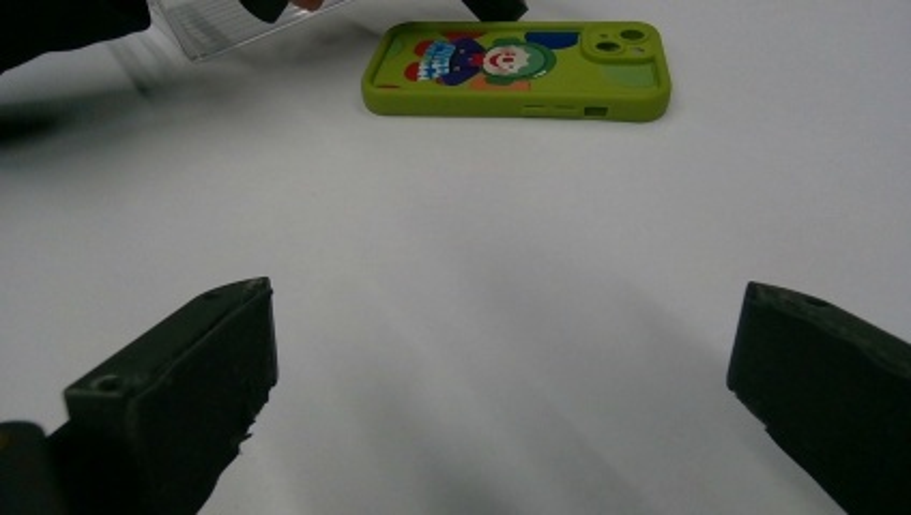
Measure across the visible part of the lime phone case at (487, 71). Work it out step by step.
Actual size: about 15.0 cm
Endpoints: (366, 71), (667, 71)
Size in pixels = 667 - 366 = 301 px
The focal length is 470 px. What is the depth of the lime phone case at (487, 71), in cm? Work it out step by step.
Depth = focal length * actual size / size in pixels = 470 * 15.0 / 301 = 23.4 cm
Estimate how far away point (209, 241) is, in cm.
19.5
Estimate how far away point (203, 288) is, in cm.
18.0
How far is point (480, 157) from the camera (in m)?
0.21
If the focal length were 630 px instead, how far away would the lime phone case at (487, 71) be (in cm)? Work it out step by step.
Depth = focal length * actual size / size in pixels = 630 * 15.0 / 301 = 31.4 cm
